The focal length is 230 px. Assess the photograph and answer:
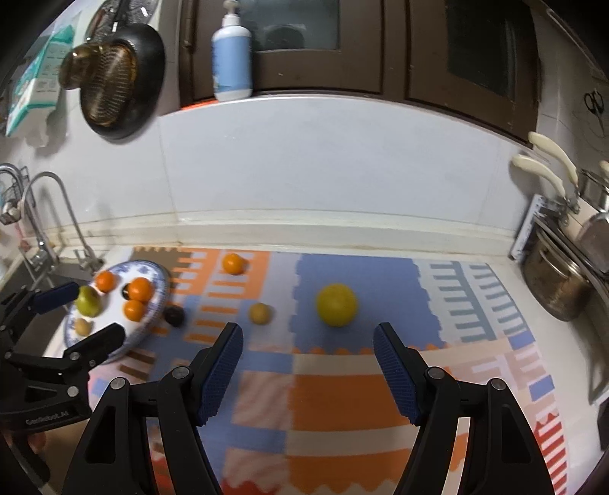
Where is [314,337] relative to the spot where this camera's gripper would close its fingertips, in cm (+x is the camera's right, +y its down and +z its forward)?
(0.6, 5.0, 13.0)

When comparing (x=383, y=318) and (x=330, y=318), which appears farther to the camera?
(x=383, y=318)

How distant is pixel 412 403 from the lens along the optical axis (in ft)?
0.211

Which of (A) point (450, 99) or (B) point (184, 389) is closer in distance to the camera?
(B) point (184, 389)

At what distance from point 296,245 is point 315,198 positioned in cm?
8.7

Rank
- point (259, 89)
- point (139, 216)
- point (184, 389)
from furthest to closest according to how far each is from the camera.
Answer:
point (139, 216) > point (259, 89) > point (184, 389)

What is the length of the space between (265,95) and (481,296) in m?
0.477

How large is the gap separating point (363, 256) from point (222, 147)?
0.286 meters

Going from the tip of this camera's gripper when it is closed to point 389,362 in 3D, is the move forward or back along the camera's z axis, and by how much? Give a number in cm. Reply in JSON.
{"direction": "back", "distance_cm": 3.9}

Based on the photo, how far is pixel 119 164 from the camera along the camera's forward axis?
315 mm

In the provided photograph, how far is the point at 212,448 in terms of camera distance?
5.88 inches

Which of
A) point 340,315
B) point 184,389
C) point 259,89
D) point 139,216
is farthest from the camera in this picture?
point 139,216

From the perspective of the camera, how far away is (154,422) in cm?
15.8

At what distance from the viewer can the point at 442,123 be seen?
27.0 centimetres

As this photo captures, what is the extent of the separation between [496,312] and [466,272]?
9.8 centimetres

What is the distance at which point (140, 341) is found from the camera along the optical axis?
0.234m

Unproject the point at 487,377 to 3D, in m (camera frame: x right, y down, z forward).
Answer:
(0.216, 0.140, 0.194)

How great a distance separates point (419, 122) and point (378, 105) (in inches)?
2.66

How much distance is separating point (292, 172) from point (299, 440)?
13.57 inches

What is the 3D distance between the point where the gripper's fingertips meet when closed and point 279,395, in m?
0.122

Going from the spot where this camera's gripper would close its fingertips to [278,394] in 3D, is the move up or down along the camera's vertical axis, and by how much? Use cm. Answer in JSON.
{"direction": "down", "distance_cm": 9.3}

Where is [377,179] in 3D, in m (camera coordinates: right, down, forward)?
(0.109, -0.128, 0.341)

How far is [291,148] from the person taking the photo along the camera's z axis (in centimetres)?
31.7

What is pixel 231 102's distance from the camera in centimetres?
27.1

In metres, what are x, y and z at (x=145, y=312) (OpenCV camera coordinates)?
(-0.222, 0.070, 0.260)

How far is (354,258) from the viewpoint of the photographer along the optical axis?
373mm

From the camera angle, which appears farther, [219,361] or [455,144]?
[455,144]
